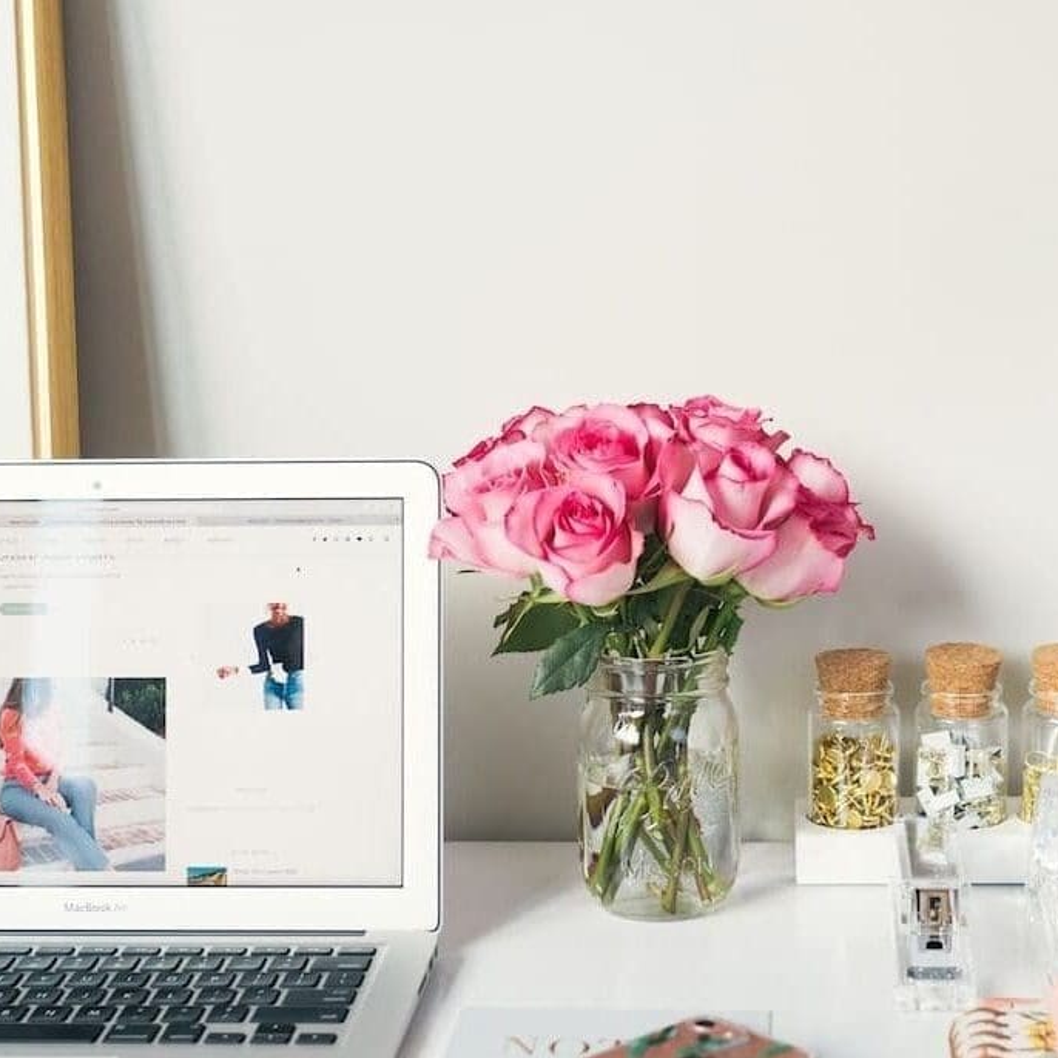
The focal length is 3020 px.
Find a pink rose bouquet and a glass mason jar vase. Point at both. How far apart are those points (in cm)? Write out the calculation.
Pink rose bouquet: at (645, 603), depth ≈ 139.6 cm
Glass mason jar vase: at (659, 787), depth ≈ 140.7 cm
Gap in the image plane ≈ 8.6 cm
Depth gap = 140.7 − 139.6 = 1.1 cm
Straight-line distance = √(gap in the image plane² + depth gap²) = √(8.6² + 1.1²) = 8.7 cm
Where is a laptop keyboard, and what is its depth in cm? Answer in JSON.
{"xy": [40, 997], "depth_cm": 131.1}
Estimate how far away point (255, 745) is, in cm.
139.3
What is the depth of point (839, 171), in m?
1.465
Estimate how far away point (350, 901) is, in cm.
138.2
